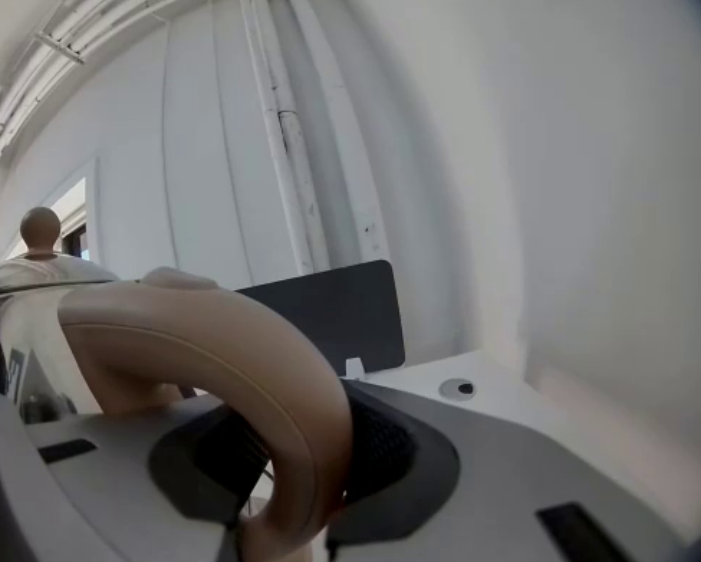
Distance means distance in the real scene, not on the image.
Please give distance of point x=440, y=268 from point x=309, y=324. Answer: About 52.9 cm apart.
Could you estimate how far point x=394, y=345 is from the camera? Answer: It's roughly 46.4 cm from the lens.
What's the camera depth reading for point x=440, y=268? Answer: I'd estimate 76.3 cm.
